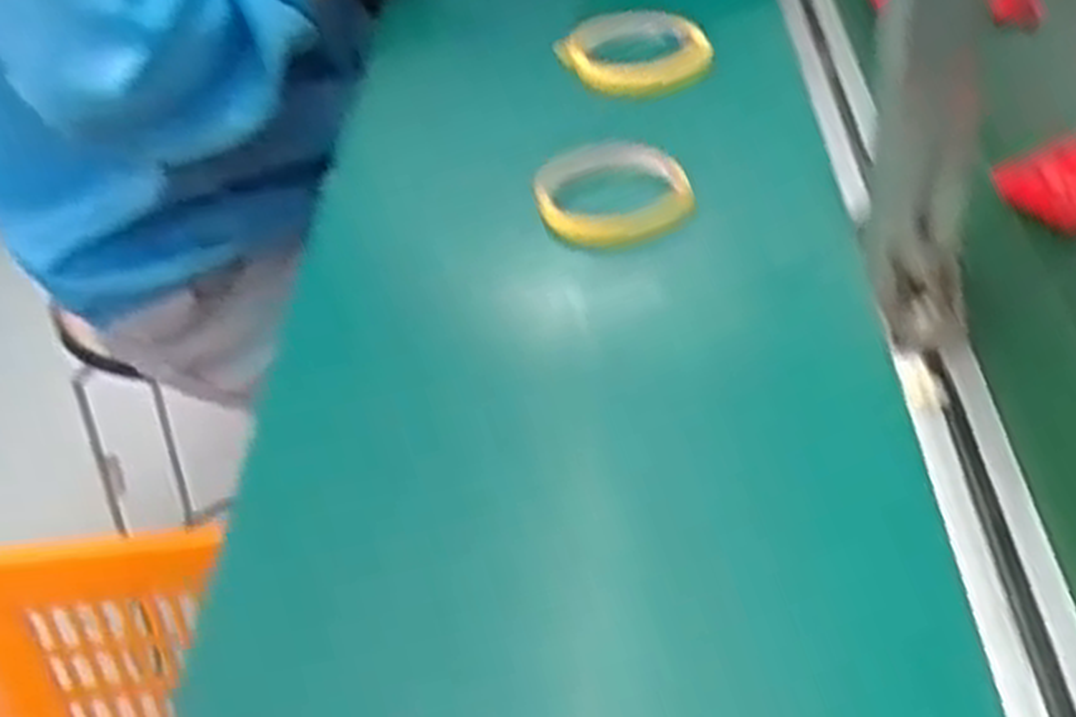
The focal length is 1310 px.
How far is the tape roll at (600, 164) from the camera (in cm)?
76.7
